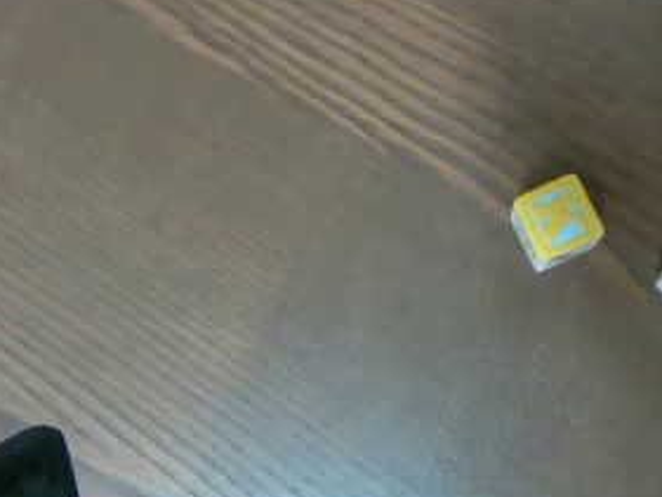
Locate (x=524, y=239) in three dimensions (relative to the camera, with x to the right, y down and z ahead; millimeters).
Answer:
(87, -4, 335)

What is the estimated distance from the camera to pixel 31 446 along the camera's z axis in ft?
0.314

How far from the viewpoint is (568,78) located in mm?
361

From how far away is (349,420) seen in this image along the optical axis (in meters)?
0.349

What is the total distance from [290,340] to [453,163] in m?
0.112

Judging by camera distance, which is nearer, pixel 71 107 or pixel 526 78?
pixel 526 78

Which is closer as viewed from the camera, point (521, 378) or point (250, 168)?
point (521, 378)

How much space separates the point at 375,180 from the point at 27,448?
0.285 m

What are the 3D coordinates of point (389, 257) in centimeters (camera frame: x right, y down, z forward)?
(2.9, 0.4, 36.0)

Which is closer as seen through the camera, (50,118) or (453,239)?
(453,239)

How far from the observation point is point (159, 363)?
1.212 ft

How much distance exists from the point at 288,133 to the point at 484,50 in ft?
0.346

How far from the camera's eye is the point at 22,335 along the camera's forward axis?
384 mm

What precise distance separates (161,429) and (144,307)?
5.6 centimetres

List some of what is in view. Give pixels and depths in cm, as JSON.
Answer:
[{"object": "lone yellow block", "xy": [561, 220], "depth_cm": 31.8}]

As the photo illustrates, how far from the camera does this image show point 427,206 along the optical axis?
1.186 feet

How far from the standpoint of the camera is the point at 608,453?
32.6cm

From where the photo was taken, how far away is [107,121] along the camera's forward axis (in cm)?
39.9
